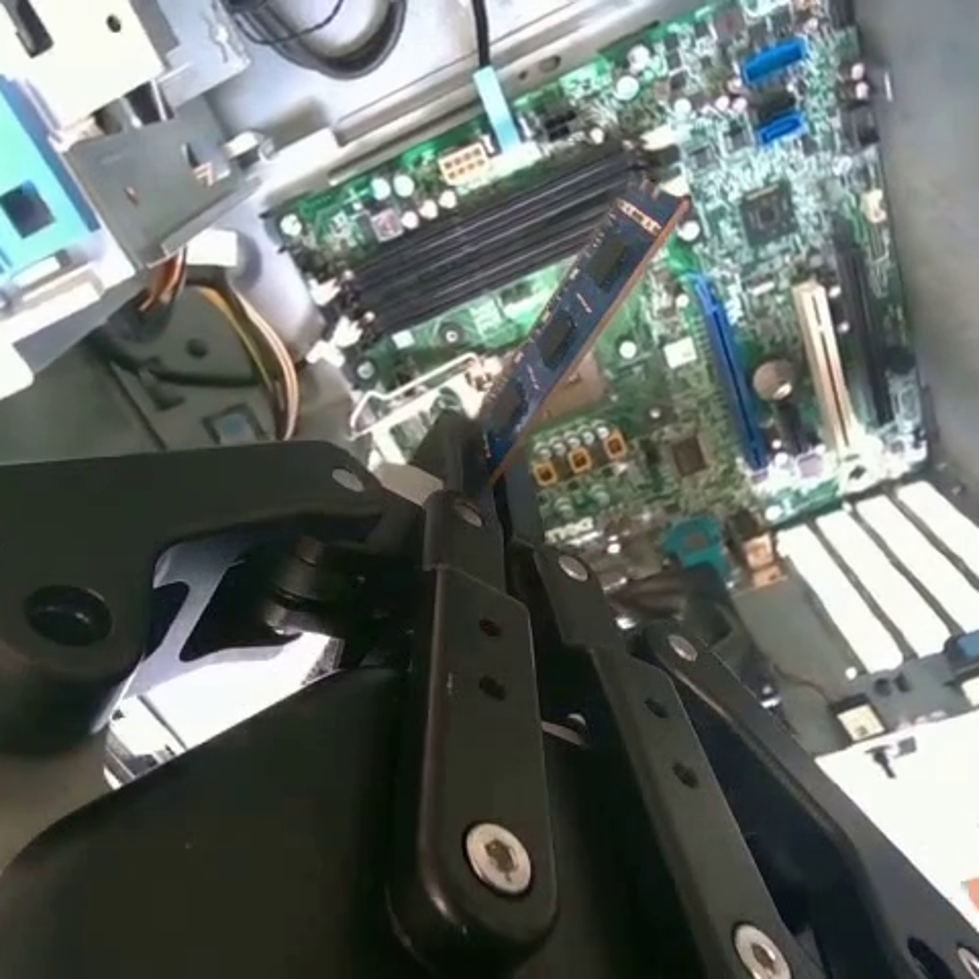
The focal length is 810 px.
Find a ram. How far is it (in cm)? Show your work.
Pixel: (580, 337)
Endpoints: (485, 440), (662, 192)
Span in the image = sqrt((662 - 485)^2 + (440 - 192)^2) = 305 px
Actual span ≈ 5.2 cm
Distance = focal length * actual span / span in the image = 810 * 5.2 / 305 = 13.8 cm
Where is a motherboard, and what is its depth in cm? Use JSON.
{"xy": [753, 245], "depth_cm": 35.4}
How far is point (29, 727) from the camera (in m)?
0.065
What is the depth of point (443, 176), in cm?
33.4
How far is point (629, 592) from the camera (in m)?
0.382
